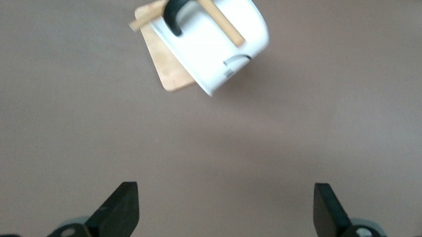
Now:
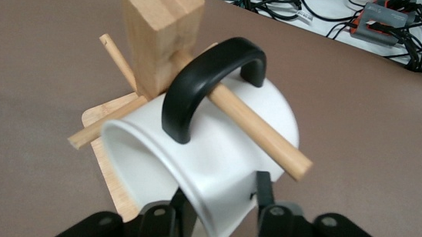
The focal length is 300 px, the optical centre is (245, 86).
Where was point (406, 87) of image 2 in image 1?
[415, 5]
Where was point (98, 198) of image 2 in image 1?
[148, 71]
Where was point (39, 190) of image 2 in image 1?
[110, 62]
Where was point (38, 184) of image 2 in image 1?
[108, 58]
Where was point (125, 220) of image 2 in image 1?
[166, 88]
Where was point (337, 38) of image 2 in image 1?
out of view
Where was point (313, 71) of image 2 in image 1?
out of view
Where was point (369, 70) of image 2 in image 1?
out of view
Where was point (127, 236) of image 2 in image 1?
on the gripper
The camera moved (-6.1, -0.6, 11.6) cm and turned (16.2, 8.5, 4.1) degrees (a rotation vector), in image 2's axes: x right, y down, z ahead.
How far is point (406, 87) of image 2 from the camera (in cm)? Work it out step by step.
Match in image 1: (415, 5)
Lens distortion: small
Corrected for the turn = (415, 5) rotated by (-16.2, -8.5, -4.1) degrees = (353, 85)
Shift in x = 353 − 406 = -53 px
Pixels from centre = 353 − 245 = 108 px
Depth = (focal length × move right − pixels from centre × move ahead) ÷ shift = (300 × (-6.1) − 108 × 11.6) ÷ (-53) = (-1830 − 1252.8) ÷ (-53) = -3082.8 ÷ (-53) = 58.2 cm
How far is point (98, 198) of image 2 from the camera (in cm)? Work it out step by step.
Match in image 1: (148, 71)
Lens distortion: small
Corrected for the turn = (148, 71) rotated by (-16.2, -8.5, -4.1) degrees = (94, 169)
Shift in y = 169 − 198 = -29 px
Pixels from centre = 169 − 86 = 83 px
Depth = (focal length × move down − pixels from centre × move ahead) ÷ shift = (300 × (-0.6) − 83 × 11.6) ÷ (-29) = (-180 − 962.8) ÷ (-29) = -1142.8 ÷ (-29) = 39.4 cm
